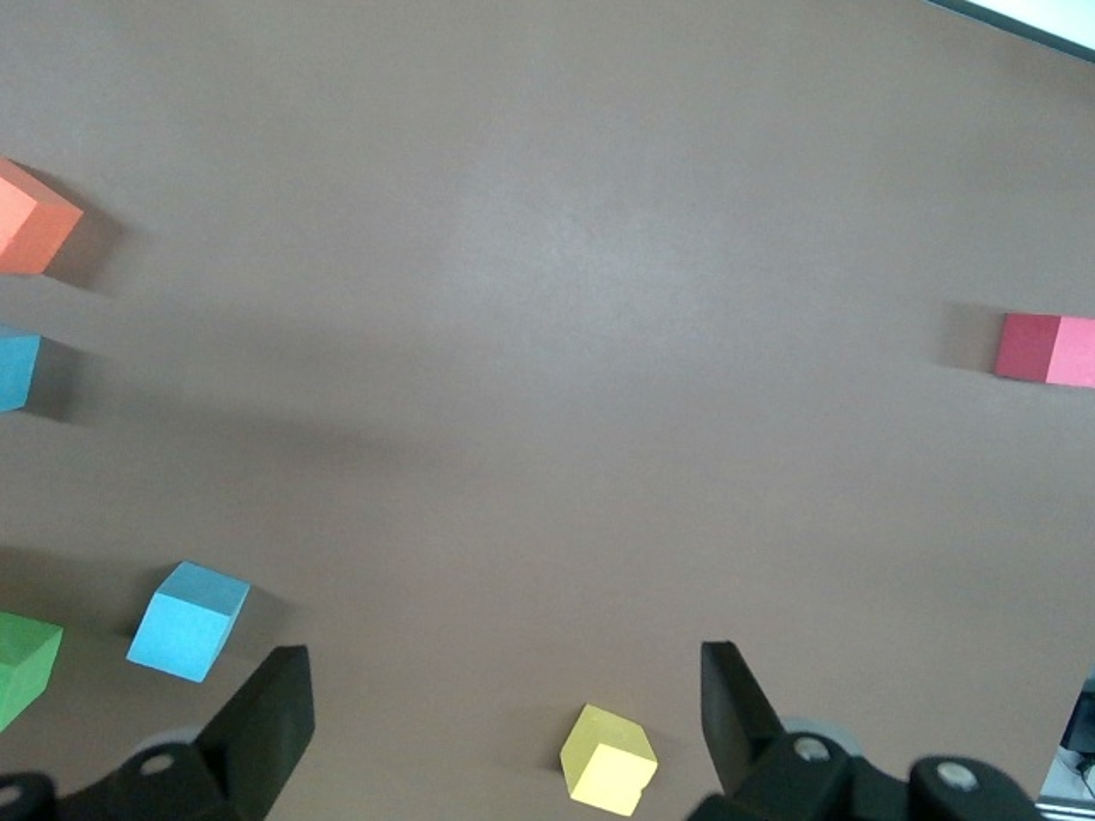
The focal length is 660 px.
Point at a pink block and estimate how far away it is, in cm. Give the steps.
Location: (1044, 346)
Edge pixels: (1044, 382), (1051, 314)
Size in pixels = sqrt((1051 - 1044)**2 + (382 - 314)**2) = 68 px
Actual size ~ 6.0 cm
Distance = focal length * actual size / size in pixels = 660 * 6.0 / 68 = 58.2 cm
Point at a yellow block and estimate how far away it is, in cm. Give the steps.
Location: (609, 761)
Edge pixels: (567, 742), (647, 782)
Size in pixels = sqrt((647 - 567)**2 + (782 - 742)**2) = 89 px
Actual size ~ 8.0 cm
Distance = focal length * actual size / size in pixels = 660 * 8.0 / 89 = 59.3 cm
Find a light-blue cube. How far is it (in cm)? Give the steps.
Location: (195, 606)
Edge pixels: (149, 604), (227, 639)
Size in pixels = sqrt((227 - 149)**2 + (639 - 604)**2) = 85 px
Actual size ~ 6.3 cm
Distance = focal length * actual size / size in pixels = 660 * 6.3 / 85 = 48.9 cm
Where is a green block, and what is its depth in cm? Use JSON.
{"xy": [28, 642], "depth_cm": 52.3}
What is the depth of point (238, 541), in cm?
56.1
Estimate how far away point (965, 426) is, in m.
0.639
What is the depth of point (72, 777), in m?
0.577
